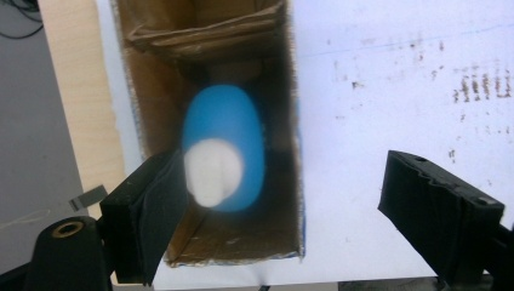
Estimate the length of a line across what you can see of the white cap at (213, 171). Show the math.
Real size ≈ 3.4 cm
Edge pixels: (195, 144), (230, 195)
Size in the image = √((230 − 195)² + (195 − 144)²) = 62 px
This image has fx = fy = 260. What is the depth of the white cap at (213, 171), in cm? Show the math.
Depth = focal length × real size ÷ size in the image = 260 × 3.4 ÷ 62 = 14.3 cm
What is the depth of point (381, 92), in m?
0.309
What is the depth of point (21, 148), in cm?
106.2
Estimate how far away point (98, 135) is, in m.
0.363
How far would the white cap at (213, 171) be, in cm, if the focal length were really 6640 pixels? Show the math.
Depth = focal length × real size ÷ size in the image = 6640 × 3.4 ÷ 62 = 364.1 cm
